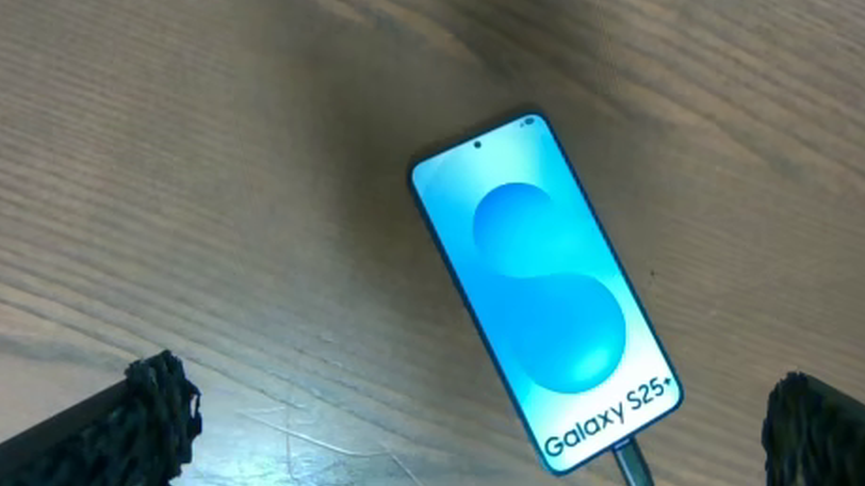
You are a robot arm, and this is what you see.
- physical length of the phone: 6.1 inches.
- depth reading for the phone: 11.0 inches.
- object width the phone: 2.9 inches.
